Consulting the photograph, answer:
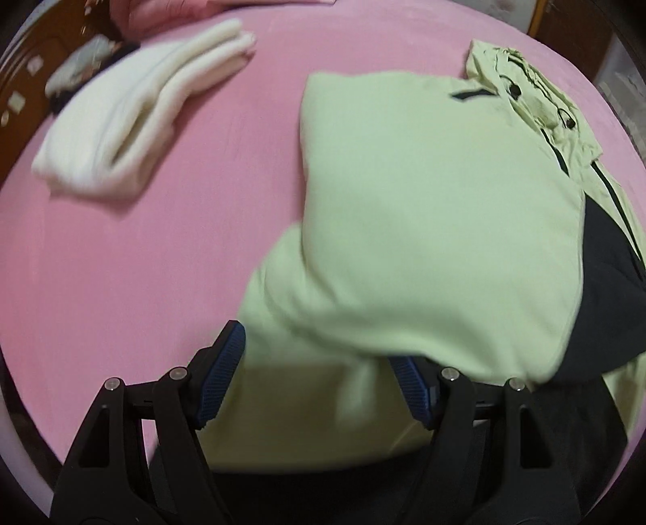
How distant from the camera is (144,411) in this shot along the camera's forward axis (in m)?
0.060

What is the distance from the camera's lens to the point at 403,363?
9.3cm

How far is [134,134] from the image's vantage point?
6.10 inches

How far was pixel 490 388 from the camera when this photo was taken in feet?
0.220

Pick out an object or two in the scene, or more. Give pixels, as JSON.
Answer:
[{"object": "jacket", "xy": [424, 202]}, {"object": "pink bed", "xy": [121, 283]}, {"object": "folded cream garment", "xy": [133, 117]}]

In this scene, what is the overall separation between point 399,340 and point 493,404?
5.2cm

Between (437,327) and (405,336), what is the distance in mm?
15

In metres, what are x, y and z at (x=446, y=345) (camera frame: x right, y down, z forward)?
(0.058, 0.039, 0.097)

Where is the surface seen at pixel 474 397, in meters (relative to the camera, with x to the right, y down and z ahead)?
(0.051, 0.045, 0.060)

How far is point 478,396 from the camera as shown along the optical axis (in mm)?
65

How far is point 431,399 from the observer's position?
0.223 ft

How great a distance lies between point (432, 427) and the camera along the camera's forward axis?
62mm

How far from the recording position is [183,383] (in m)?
0.070
